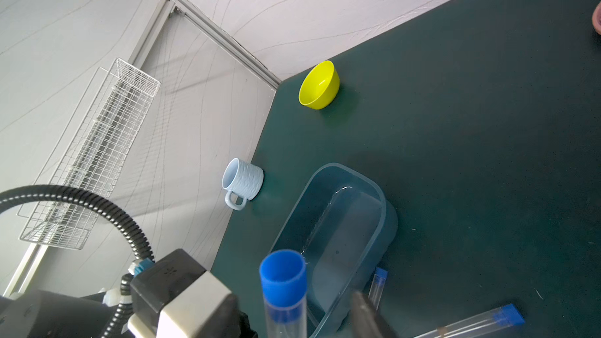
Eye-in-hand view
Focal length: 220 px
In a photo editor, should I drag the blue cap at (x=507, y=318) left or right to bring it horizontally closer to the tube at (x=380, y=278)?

left

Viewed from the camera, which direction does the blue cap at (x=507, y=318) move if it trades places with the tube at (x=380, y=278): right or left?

left

